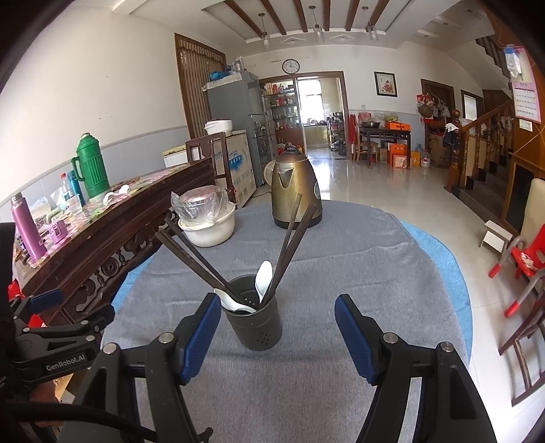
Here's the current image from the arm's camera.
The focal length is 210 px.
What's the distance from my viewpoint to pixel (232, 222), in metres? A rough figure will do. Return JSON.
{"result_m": 0.60}
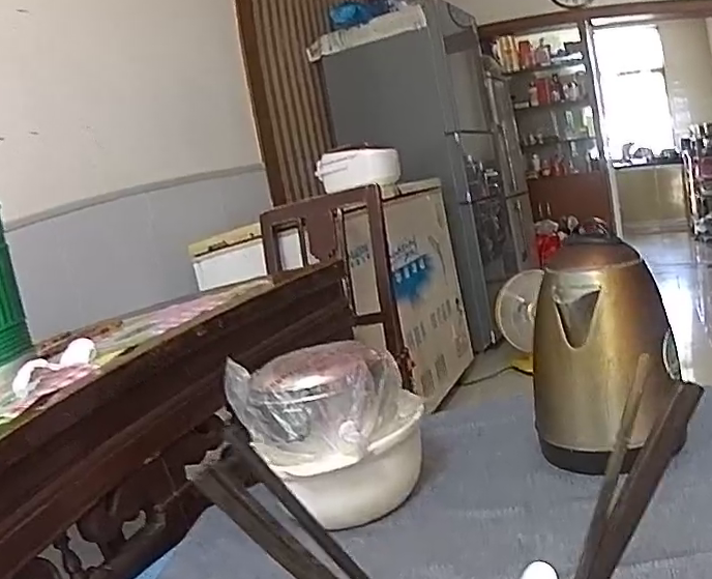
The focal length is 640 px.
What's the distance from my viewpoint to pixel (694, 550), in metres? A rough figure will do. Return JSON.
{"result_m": 0.39}
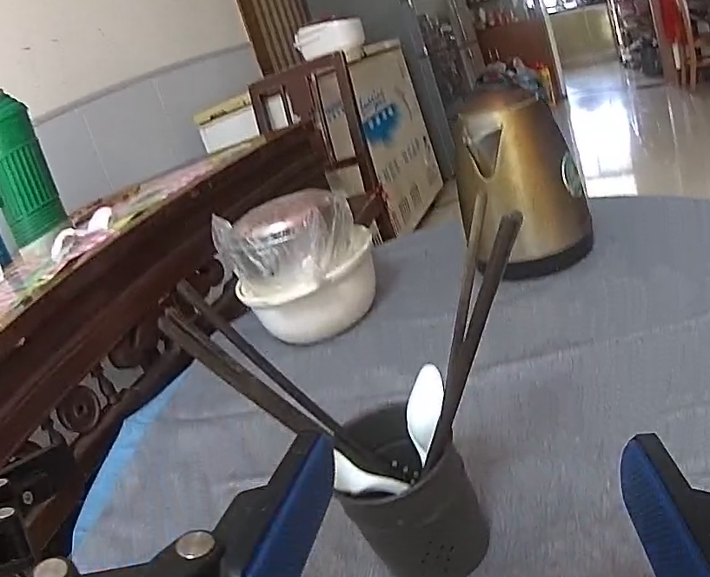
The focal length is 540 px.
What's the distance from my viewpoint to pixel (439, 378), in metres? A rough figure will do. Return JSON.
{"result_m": 0.29}
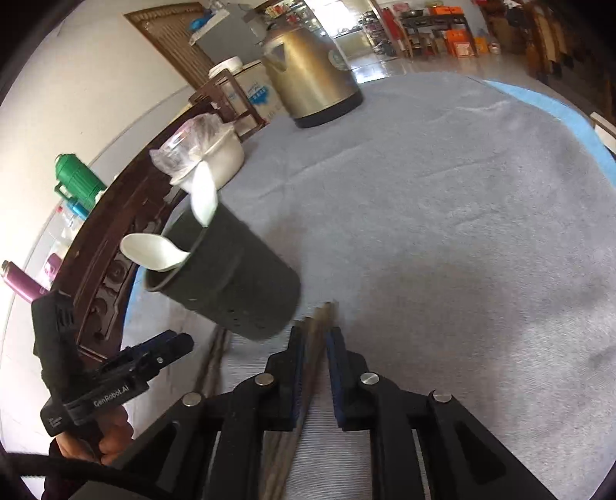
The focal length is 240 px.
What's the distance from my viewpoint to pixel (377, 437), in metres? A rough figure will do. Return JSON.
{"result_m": 0.05}
